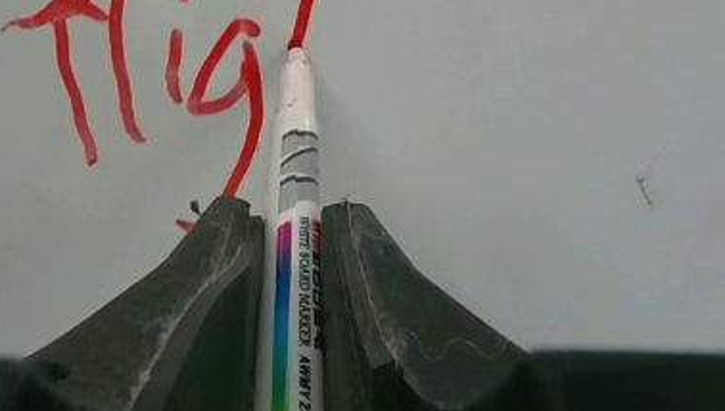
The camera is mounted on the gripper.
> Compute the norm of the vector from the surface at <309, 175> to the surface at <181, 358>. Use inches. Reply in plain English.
Straight-line distance, the surface at <309, 175> to the surface at <181, 358>: 3.2 in.
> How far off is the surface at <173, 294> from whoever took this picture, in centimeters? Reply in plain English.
In camera coordinates, the surface at <173, 294> has a depth of 9.6 cm.
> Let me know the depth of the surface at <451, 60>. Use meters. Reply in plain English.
The surface at <451, 60> sits 0.204 m from the camera.
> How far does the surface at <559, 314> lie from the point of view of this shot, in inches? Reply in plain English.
In camera coordinates, the surface at <559, 314> has a depth of 9.6 in.
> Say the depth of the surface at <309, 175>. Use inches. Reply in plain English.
From the lens, the surface at <309, 175> is about 6.2 in away.
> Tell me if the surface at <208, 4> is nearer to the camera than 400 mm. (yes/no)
yes
